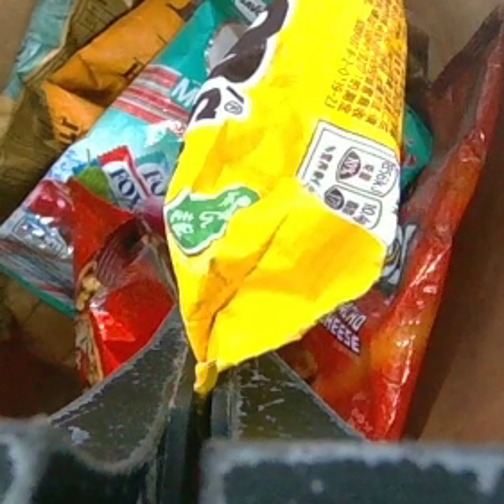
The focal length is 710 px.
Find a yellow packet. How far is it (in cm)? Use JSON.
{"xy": [296, 147], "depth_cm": 10.7}
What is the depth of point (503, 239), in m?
0.24
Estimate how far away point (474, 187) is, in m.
0.23
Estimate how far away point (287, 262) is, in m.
0.10
